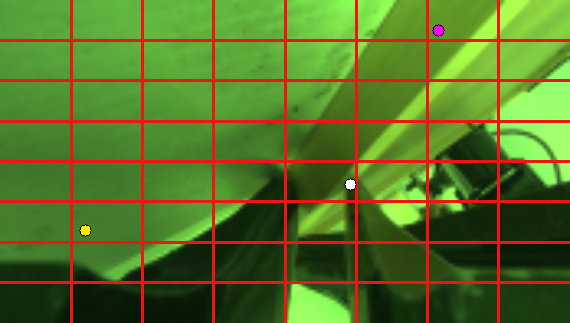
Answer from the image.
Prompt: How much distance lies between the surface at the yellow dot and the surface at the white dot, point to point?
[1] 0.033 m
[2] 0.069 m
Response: 2

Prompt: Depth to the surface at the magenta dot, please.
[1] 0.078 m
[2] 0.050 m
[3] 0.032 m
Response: 1

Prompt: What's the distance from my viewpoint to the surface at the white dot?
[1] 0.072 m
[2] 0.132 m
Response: 2

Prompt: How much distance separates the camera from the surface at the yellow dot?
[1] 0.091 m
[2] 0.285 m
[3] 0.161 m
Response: 1

